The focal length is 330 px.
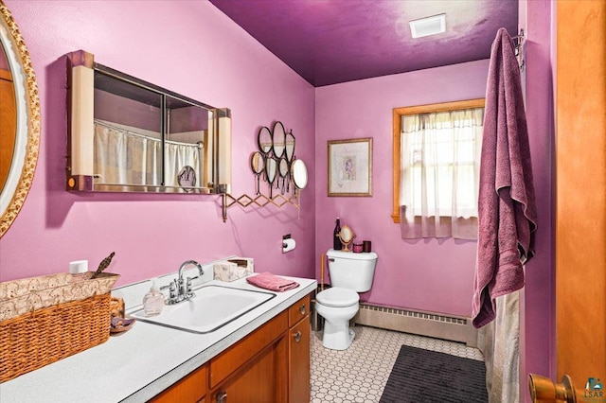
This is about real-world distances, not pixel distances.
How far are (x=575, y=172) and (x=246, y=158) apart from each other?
6.81 feet

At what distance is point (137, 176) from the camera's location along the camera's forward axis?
1.53m

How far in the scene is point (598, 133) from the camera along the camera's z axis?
0.42 metres

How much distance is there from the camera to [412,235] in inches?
123

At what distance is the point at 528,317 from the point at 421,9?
1919 mm

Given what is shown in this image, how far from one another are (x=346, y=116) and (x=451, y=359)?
2.39m

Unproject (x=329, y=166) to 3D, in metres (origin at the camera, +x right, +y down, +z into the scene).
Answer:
(0.28, -0.37, 3.49)

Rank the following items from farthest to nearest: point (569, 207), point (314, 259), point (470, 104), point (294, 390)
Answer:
point (314, 259)
point (470, 104)
point (294, 390)
point (569, 207)

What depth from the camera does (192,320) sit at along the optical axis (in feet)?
5.33

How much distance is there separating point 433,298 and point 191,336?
251cm

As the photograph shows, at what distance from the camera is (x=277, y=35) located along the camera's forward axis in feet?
7.99

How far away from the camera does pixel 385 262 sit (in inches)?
128

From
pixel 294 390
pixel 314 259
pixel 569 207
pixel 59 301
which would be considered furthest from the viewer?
pixel 314 259

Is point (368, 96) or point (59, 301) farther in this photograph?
point (368, 96)

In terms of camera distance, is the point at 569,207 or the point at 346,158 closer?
the point at 569,207

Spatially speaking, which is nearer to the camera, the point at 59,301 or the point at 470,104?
the point at 59,301

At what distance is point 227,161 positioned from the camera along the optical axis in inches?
80.3

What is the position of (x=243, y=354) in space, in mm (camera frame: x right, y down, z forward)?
(-241, 624, 1353)

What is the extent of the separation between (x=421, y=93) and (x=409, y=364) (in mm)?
2367

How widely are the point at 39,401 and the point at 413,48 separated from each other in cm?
298

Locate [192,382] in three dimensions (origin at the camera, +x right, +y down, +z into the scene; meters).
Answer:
(-0.36, 0.60, 1.09)

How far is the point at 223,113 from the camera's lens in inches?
80.0

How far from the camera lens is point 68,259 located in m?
1.27
